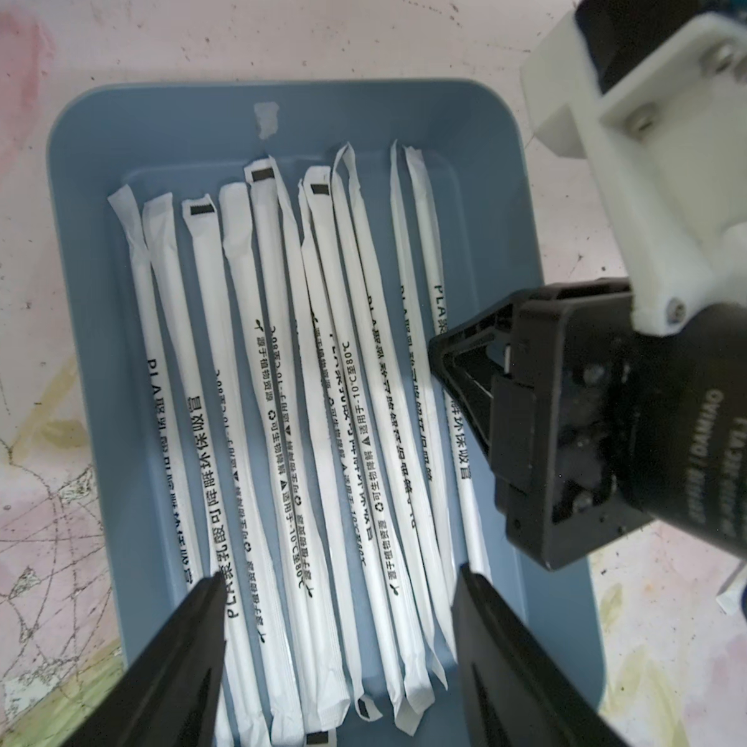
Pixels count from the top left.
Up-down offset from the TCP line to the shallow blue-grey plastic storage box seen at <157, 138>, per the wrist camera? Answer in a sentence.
Jog 3.5 inches up.

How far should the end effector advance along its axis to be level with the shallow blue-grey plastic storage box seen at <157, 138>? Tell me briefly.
Still 5.0 inches.

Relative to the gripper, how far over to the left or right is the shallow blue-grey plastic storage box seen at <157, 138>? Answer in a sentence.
My estimate is 3.0 inches left.

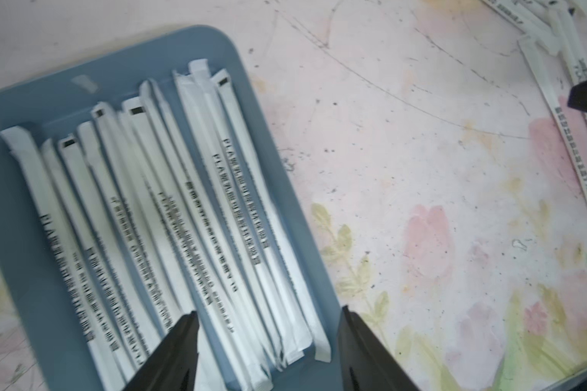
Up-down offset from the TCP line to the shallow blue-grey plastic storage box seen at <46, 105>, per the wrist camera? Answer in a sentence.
Jog 2.1 inches up.

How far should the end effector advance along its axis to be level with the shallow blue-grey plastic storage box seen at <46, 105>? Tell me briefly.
Still 4.7 inches.

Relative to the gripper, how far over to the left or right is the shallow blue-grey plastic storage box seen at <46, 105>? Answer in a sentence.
My estimate is 6.1 inches left.

